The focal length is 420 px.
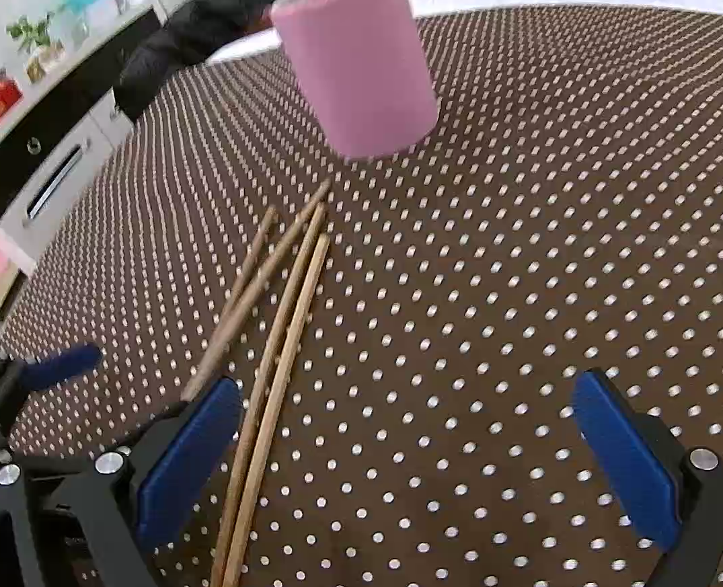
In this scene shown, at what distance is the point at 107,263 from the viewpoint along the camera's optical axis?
30.6 centimetres

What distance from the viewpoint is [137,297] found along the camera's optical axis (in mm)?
263

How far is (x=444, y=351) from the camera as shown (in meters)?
0.167

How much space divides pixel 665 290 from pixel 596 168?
82 millimetres

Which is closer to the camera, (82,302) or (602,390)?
(602,390)

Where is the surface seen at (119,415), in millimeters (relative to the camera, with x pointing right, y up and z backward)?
(-145, -75, -210)

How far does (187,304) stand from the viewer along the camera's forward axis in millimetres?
239

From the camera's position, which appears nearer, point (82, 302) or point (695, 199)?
point (695, 199)

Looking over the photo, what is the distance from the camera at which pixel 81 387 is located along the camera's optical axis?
0.235 m

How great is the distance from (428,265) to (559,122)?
0.129 metres

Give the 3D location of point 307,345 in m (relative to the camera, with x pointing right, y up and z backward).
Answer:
(-0.026, -0.025, -0.193)

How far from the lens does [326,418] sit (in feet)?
0.553

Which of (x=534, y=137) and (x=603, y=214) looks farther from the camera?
(x=534, y=137)

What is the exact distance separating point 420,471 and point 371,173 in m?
0.173

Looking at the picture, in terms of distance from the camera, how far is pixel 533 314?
0.160m

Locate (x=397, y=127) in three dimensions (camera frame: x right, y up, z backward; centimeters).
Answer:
(2.1, 10.1, -23.8)

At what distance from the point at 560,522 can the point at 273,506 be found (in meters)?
0.110

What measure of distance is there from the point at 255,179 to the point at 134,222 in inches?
5.23

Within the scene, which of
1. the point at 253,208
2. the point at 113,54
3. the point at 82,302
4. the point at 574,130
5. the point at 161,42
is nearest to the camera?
the point at 574,130

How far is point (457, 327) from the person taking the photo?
0.561 ft

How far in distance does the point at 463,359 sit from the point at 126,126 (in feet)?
4.363

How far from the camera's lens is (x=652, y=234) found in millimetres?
156

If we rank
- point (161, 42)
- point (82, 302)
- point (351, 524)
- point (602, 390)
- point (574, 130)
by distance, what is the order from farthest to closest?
1. point (161, 42)
2. point (82, 302)
3. point (574, 130)
4. point (351, 524)
5. point (602, 390)
